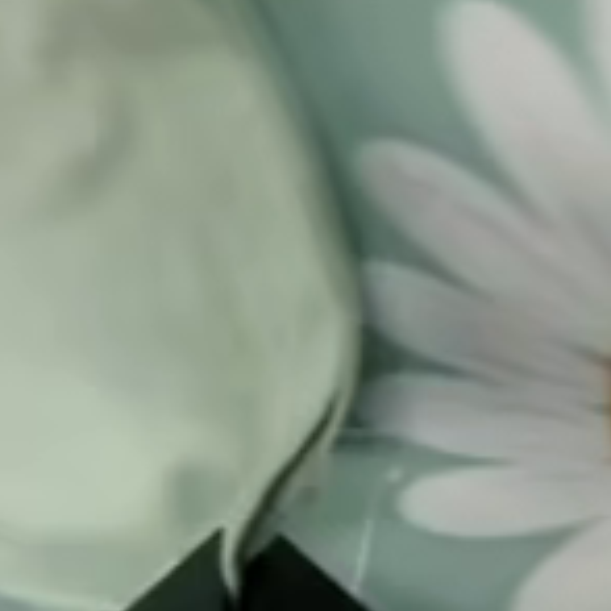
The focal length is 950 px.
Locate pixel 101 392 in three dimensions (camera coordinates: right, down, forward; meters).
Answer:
(-0.037, 0.016, 0.172)

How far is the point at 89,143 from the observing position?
0.145 metres

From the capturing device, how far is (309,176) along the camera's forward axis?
137 mm

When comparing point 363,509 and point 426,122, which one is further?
point 363,509

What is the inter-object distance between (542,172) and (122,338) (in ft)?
0.254

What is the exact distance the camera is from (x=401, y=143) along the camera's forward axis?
12.8 centimetres

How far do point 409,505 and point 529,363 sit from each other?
0.039 metres

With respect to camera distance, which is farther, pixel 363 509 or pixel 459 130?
pixel 363 509

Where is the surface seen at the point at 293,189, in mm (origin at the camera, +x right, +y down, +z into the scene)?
(-2, -17, 140)

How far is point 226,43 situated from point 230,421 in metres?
0.066

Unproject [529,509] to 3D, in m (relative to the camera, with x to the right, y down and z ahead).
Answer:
(0.036, 0.032, 0.152)

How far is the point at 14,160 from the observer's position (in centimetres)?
15.0

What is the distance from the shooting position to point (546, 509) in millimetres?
151

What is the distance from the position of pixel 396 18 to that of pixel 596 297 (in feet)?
0.143

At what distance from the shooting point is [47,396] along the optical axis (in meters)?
0.177

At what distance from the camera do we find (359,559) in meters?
0.176

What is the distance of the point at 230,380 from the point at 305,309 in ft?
0.070

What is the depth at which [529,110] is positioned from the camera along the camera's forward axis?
11.8 cm

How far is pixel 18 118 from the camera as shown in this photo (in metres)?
0.146

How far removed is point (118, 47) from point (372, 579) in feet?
0.343
